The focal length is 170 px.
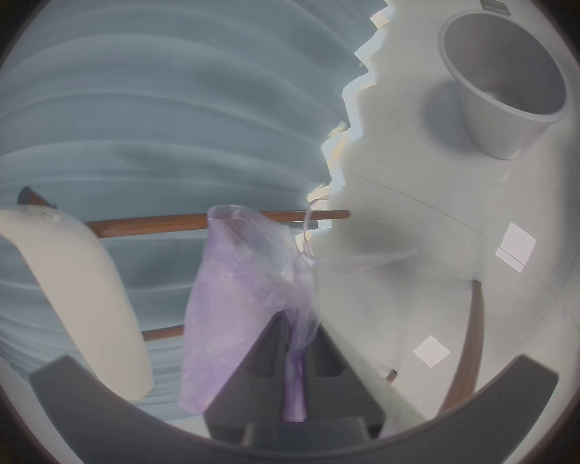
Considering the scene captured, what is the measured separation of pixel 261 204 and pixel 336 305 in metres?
0.46

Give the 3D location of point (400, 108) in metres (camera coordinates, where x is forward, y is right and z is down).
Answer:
(0.358, 0.329, -0.364)

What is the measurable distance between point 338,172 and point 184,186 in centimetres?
50.1

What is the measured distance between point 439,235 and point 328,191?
0.40m

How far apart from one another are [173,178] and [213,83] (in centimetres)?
24.8

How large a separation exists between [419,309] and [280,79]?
0.67 m

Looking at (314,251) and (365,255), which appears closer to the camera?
(365,255)

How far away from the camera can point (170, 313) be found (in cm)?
45.3

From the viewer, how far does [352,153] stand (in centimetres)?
51.5

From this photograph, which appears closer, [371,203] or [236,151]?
[236,151]

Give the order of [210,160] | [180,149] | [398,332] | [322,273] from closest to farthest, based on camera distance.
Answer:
[180,149] → [210,160] → [398,332] → [322,273]

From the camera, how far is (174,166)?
1.010 ft

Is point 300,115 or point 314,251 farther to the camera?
point 314,251

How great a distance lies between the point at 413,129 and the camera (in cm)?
34.2

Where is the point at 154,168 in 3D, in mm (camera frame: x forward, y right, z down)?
(291, -306, -140)

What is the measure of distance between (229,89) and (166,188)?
0.940ft

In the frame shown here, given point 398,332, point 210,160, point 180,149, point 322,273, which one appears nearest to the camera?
point 180,149

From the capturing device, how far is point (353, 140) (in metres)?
0.51

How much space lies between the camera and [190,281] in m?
0.45

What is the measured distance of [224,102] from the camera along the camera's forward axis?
330 millimetres

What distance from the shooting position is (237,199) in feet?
1.47

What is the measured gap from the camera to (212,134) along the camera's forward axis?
31.6 centimetres

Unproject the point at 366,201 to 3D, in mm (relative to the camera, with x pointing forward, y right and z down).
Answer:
(488, 242, -96)
